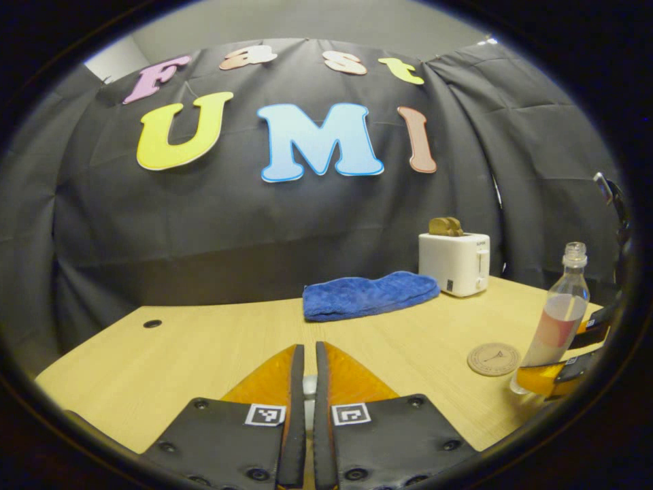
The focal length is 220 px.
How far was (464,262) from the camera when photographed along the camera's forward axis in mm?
479

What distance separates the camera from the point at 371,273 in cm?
67.7

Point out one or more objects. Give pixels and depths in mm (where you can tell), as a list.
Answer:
- folded blue towel (369, 294): 549 mm
- bottle (557, 320)
- wooden table (198, 354): 309 mm
- white toaster (456, 263): 497 mm
- white teapot lid (309, 386): 85 mm
- round coaster (493, 359)

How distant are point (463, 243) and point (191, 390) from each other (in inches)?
25.81

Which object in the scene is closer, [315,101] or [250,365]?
[250,365]

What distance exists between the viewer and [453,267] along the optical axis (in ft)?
1.66

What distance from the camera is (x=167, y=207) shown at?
50.9 centimetres

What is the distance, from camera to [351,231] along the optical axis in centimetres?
64.8

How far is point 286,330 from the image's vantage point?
43.1cm

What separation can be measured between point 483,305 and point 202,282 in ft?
2.56

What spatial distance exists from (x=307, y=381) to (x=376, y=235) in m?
0.61

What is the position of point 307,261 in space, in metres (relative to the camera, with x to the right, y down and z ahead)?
(-0.054, 0.055, 0.627)

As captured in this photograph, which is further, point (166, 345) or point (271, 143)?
point (271, 143)

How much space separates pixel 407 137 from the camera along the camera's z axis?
68.8 cm

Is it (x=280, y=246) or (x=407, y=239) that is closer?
(x=280, y=246)

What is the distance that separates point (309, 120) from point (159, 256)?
67.2 centimetres

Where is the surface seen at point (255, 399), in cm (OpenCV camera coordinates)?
(-2.8, 7.4, 6.7)

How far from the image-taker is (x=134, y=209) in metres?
0.47
